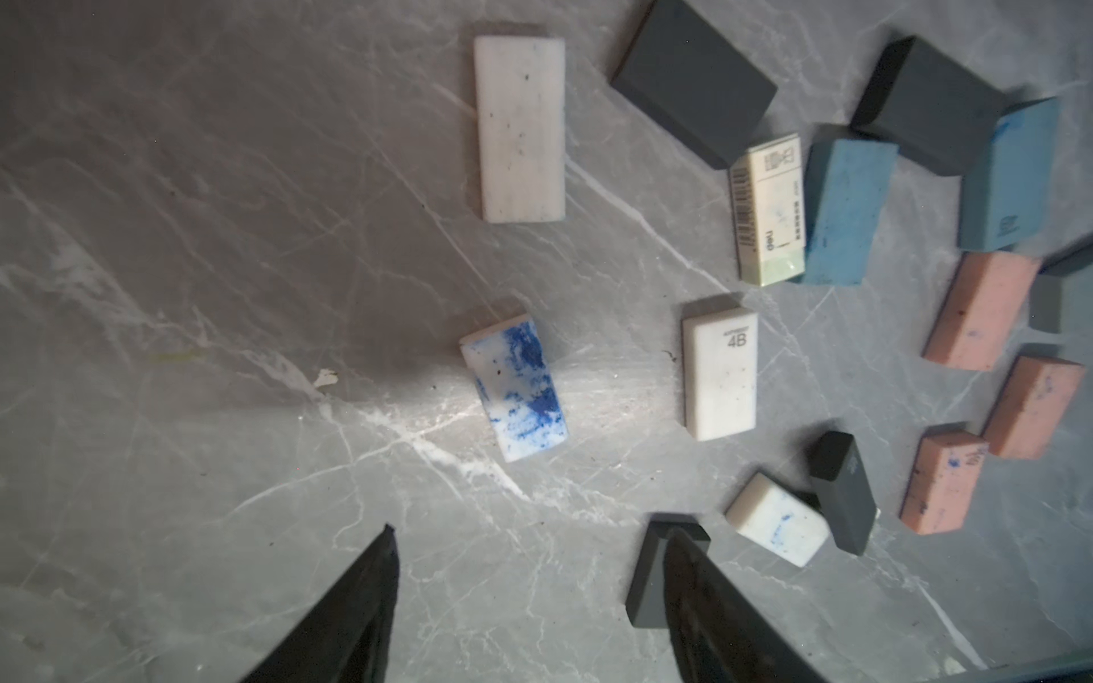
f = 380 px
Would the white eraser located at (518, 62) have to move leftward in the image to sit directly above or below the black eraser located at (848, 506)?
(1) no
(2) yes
(1) no
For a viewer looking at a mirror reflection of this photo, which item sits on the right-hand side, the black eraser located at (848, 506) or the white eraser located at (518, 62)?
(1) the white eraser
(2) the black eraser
(1) the white eraser
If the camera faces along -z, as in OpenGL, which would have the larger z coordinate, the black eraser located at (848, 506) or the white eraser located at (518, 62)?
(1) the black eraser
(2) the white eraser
(2) the white eraser
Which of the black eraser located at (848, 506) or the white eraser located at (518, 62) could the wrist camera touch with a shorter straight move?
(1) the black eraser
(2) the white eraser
(2) the white eraser
